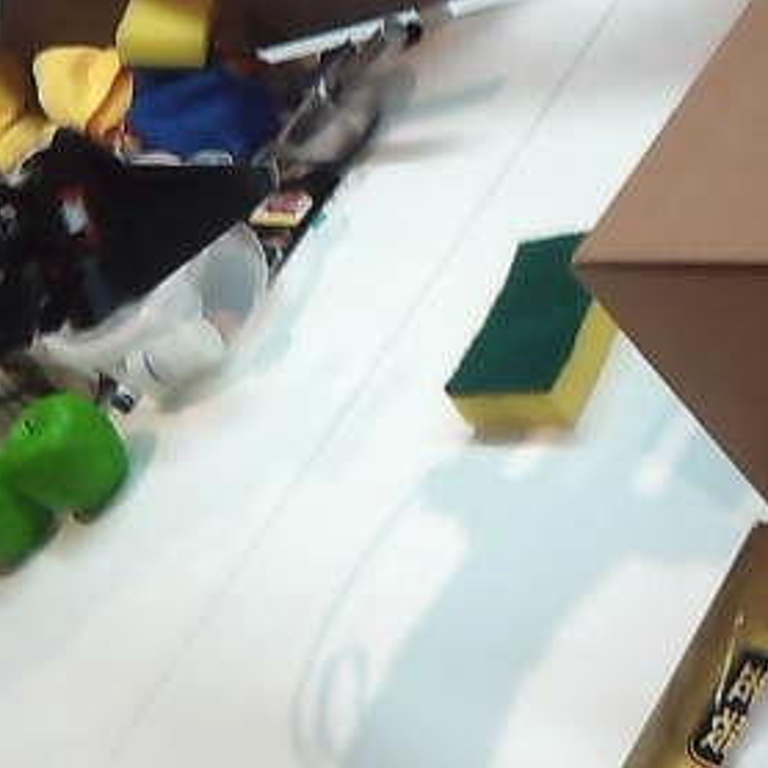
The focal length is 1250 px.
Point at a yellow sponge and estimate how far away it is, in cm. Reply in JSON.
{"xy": [164, 31], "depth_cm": 105.9}
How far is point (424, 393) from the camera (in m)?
0.699
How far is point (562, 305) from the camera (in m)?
0.613
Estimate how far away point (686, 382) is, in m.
0.383
